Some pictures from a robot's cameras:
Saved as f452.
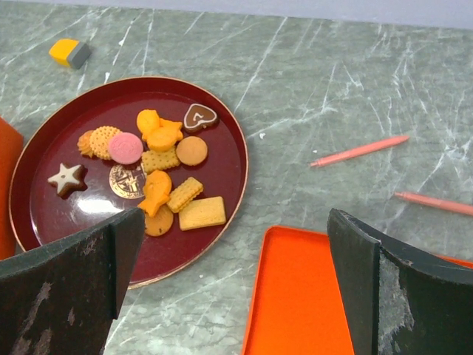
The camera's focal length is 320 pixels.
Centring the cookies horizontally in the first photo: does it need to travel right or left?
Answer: Right.
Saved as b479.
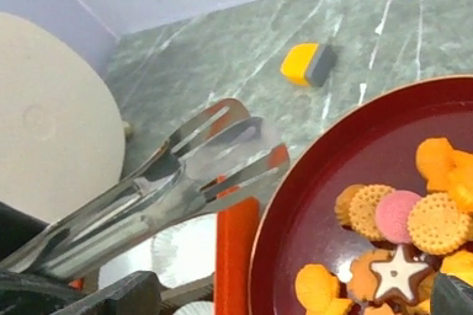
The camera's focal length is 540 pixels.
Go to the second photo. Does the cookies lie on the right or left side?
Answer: Right.
